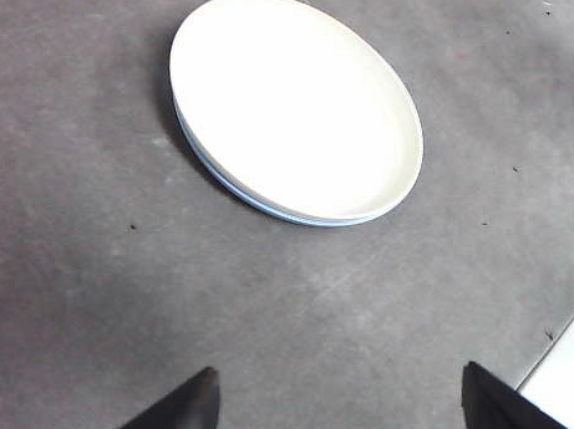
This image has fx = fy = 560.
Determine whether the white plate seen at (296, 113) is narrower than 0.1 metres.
no
